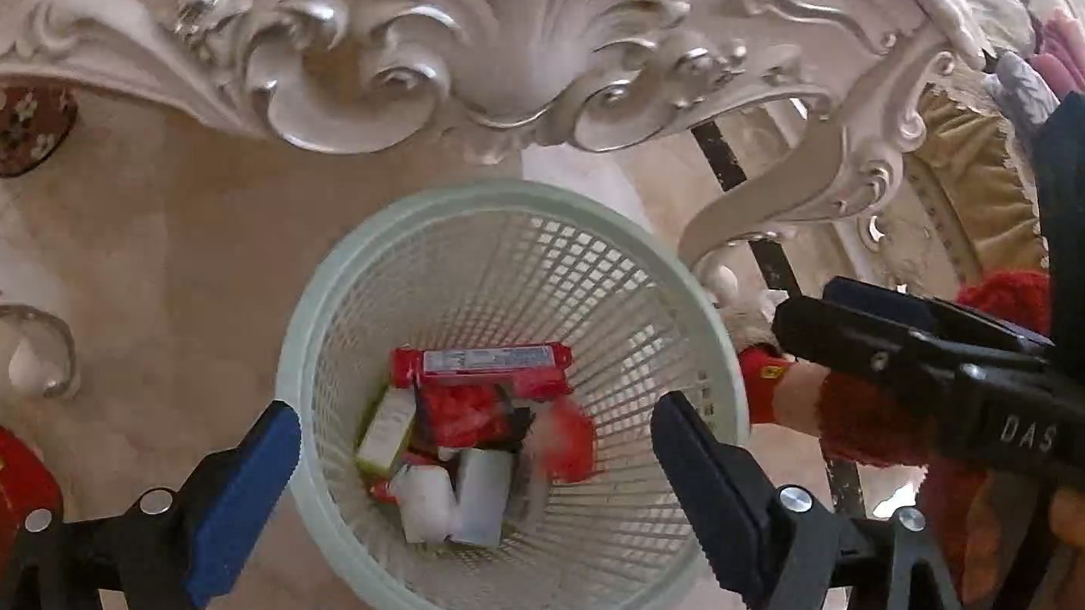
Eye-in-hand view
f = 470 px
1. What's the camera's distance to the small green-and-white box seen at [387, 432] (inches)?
Around 13.6 in.
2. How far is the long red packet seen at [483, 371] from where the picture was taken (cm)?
Around 34.9 cm.
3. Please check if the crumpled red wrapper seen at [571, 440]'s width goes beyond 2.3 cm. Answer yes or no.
Yes.
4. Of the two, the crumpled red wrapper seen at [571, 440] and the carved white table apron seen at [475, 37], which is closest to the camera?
The carved white table apron.
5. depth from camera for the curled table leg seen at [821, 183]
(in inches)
Around 12.9 in.
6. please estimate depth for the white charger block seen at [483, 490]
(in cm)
Around 32.7 cm.
